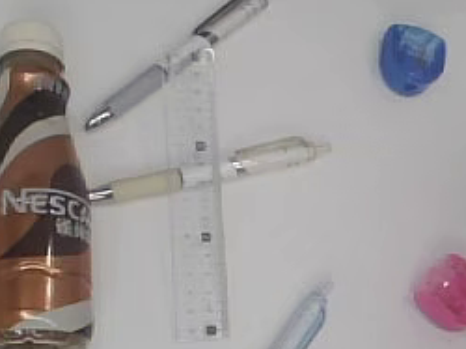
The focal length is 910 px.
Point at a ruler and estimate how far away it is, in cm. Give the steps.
Position in the image: (198, 228)
Edge pixels: (190, 46), (202, 340)
Apparent size = √((202 − 190)² + (340 − 46)²) = 294 px
True size ≈ 16.4 cm
Distance from the camera = focal length × true size ÷ apparent size = 910 × 16.4 ÷ 294 = 50.8 cm
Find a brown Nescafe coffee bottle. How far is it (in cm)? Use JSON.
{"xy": [28, 209], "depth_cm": 40.9}
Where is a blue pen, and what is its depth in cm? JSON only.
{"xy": [306, 321], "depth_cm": 48.7}
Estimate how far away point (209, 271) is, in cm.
48.3
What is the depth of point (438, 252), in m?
0.530
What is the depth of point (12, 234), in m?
0.405
